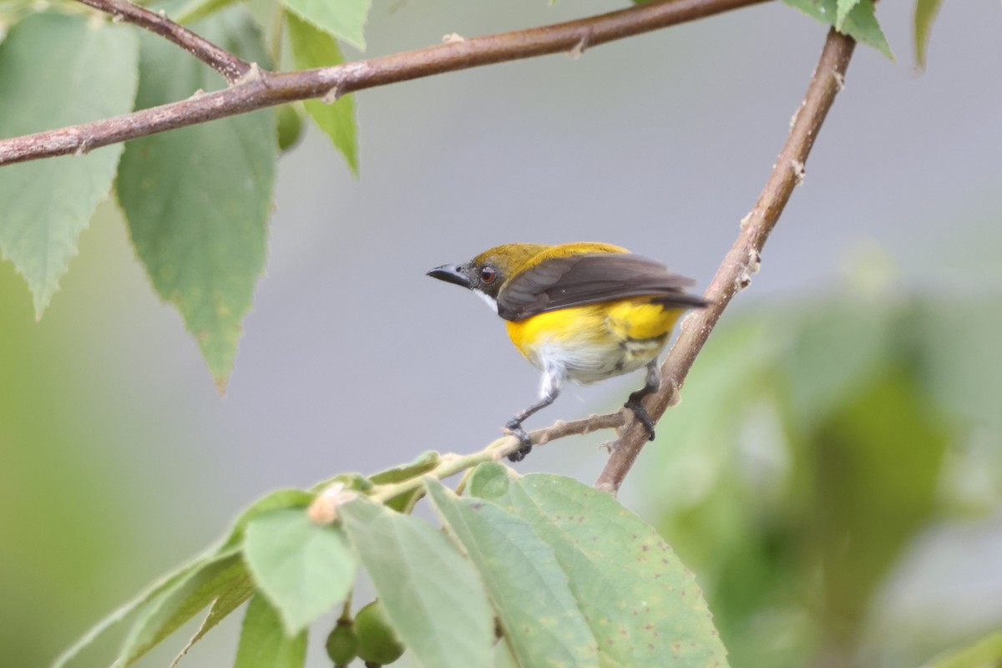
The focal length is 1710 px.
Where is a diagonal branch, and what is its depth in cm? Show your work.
Position in the image: (740, 250)
Edge pixels: (611, 490), (852, 41)
Size in pixels = √((852 - 611)² + (490 - 41)²) = 510 px
True size ≈ 14.0 cm
Distance from the camera = focal length · true size / size in pixels = 1710 · 14.0 / 510 = 46.9 cm
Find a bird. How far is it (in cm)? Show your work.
Position in the image: (578, 314)
Edge pixels: (427, 274), (666, 337)
Size in pixels = √((666 - 427)² + (337 - 274)²) = 247 px
True size ≈ 8.2 cm
Distance from the camera = focal length · true size / size in pixels = 1710 · 8.2 / 247 = 56.8 cm
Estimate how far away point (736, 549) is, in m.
0.579
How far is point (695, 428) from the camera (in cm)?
57.5
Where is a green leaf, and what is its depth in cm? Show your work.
Position in the image: (201, 194)
Edge pixels: (199, 26), (220, 387)
Size in pixels = √((220 - 199)² + (387 - 26)²) = 362 px
True size ≈ 10.3 cm
Distance from the camera = focal length · true size / size in pixels = 1710 · 10.3 / 362 = 48.7 cm
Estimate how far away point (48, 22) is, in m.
0.481
